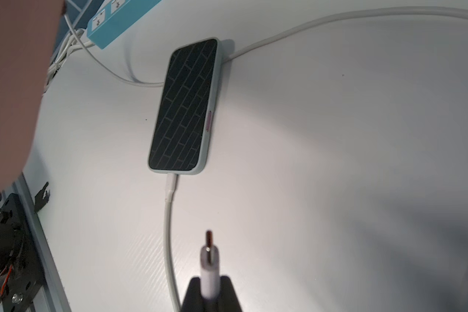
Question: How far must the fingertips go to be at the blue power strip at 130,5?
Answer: About 427 millimeters

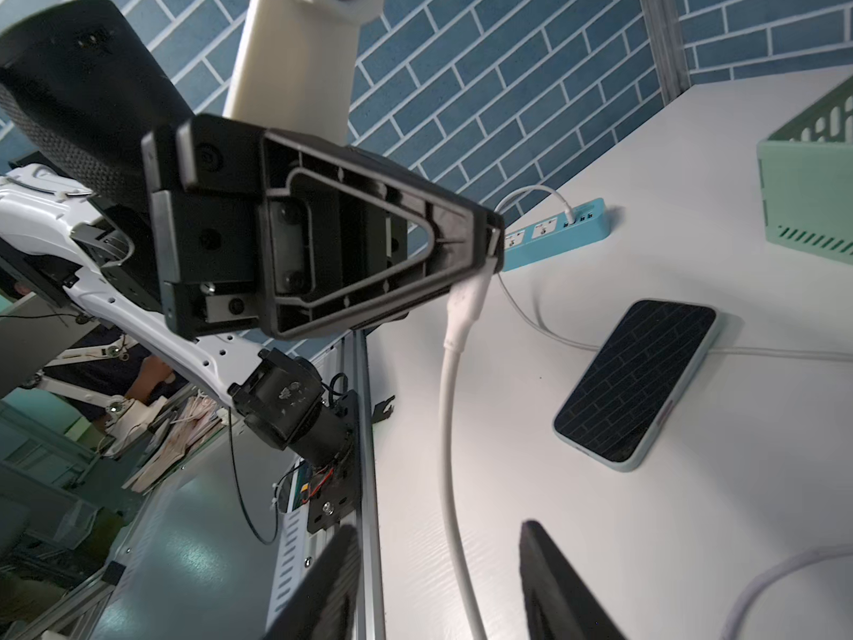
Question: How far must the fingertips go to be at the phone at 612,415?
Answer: About 234 millimeters

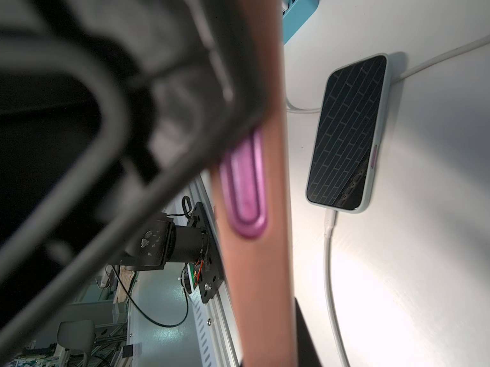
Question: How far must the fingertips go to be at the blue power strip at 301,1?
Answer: About 379 millimeters

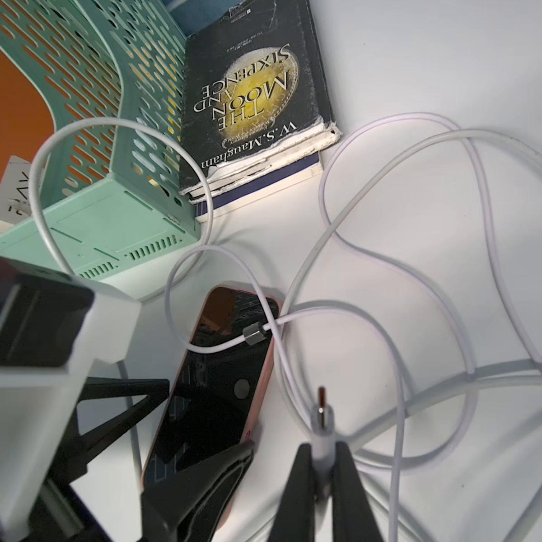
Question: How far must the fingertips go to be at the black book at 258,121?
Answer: About 262 millimeters

